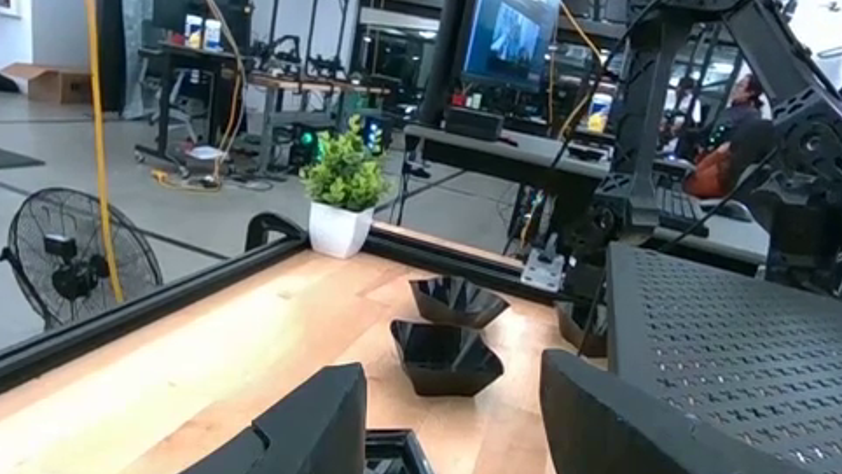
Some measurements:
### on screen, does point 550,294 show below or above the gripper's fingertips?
above

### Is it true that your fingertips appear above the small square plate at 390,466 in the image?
yes

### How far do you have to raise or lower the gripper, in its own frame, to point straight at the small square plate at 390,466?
down: 19.4 centimeters

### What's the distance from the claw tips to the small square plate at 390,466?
28.8 centimeters

